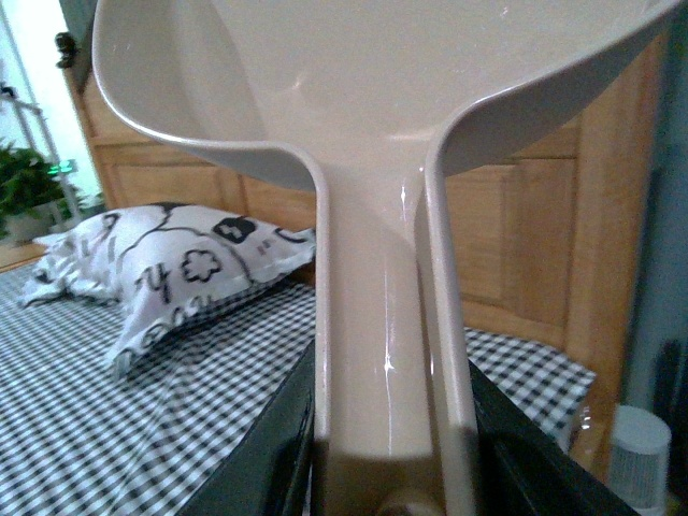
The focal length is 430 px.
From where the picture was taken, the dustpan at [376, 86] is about 0.182 meters away.
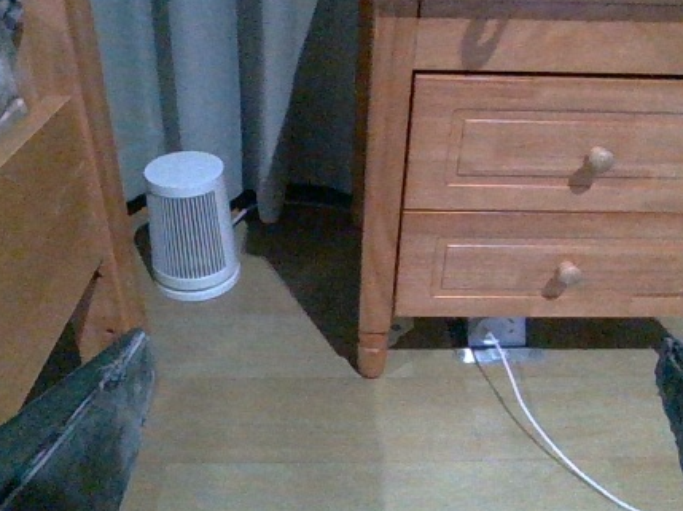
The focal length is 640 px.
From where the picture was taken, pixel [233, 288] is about 0.976 meters away.
